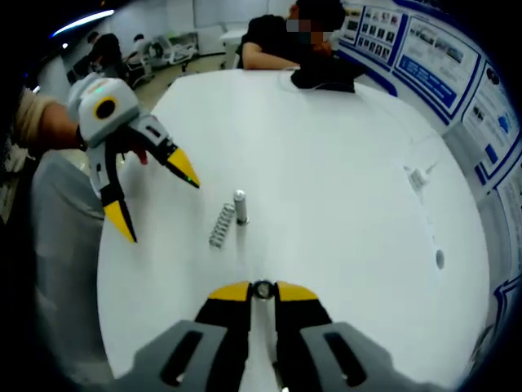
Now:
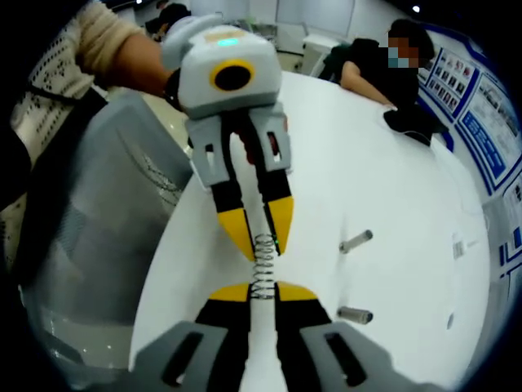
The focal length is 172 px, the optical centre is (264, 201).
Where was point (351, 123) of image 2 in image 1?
[249, 98]
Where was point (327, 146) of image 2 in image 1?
[218, 129]
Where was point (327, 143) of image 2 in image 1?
[218, 126]
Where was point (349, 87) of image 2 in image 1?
[252, 67]
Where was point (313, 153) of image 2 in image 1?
[203, 140]
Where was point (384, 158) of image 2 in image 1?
[288, 117]
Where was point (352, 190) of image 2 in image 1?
[246, 160]
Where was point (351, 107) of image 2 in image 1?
[251, 84]
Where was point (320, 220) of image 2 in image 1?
[211, 201]
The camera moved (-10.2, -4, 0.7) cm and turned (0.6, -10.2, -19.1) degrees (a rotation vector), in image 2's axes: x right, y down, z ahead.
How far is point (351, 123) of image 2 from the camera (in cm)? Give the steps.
In image 1: (249, 98)
Lens distortion: too large to triangulate
Depth: about 34.1 cm
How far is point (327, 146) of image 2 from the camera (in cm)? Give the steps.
In image 1: (218, 129)
Lens distortion: too large to triangulate
Depth: about 29.0 cm
